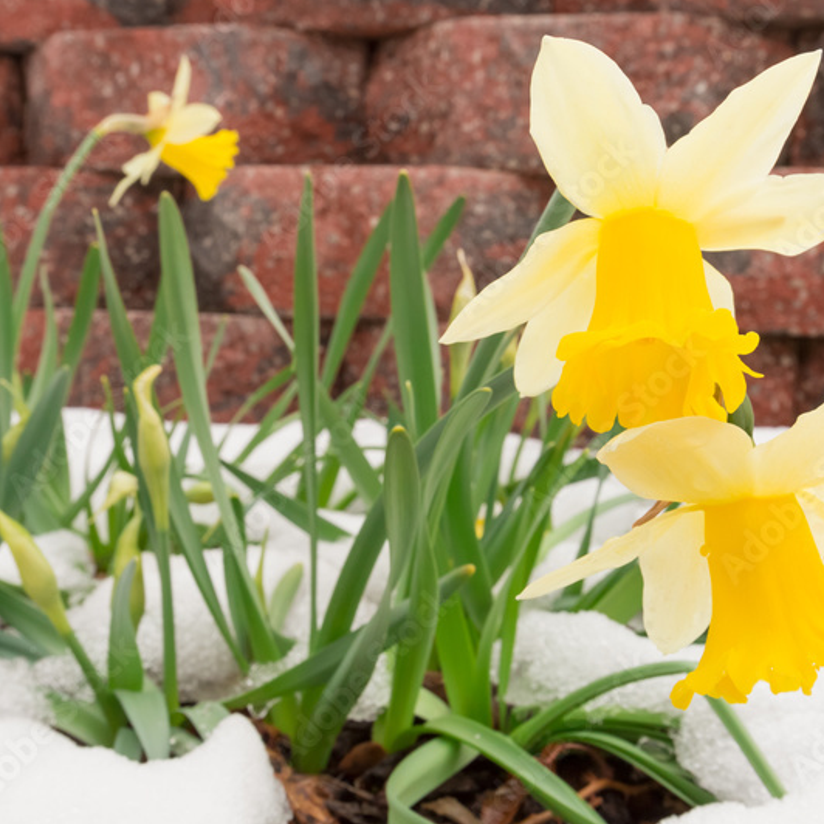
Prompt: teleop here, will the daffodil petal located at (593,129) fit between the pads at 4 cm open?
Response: Yes.

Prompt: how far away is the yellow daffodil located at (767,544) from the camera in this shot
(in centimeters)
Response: Depth: 24 cm.

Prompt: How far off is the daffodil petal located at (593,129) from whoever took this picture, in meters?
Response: About 0.24 m from the camera.

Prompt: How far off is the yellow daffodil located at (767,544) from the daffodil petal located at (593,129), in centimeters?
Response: It's about 9 cm.

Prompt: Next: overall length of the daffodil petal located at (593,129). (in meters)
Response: Approximately 0.04 m.

